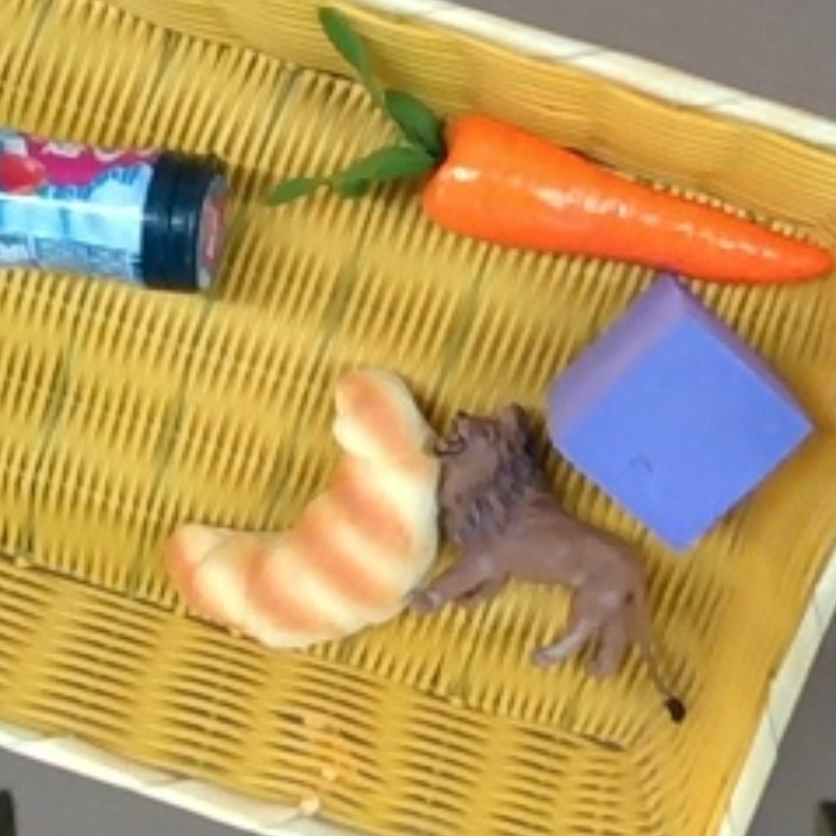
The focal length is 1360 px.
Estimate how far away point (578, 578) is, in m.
0.485
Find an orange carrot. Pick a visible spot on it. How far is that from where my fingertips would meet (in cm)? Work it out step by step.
Where the fingertips would meet: pixel (430, 830), depth: about 16.4 cm
Orange carrot: pixel (498, 183), depth: about 44.5 cm
Ahead = object depth - fingertip depth = 44.5 - 16.4 = 28.1 cm
Right of the fingertips: about 0.4 cm
Down from the fingertips: about -11.0 cm
Distance = sqrt(ahead^2 + right^2 + down^2) = sqrt(28.1^2 + 0.4^2 + (-11.0)^2) = 30.2 cm
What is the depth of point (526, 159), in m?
0.447
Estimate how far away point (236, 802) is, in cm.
46.9
